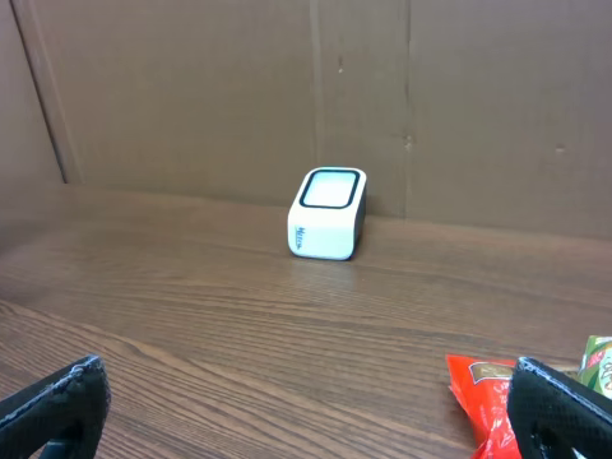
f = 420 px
the red bag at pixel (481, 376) distance (gripper tips) ... 24.0 cm
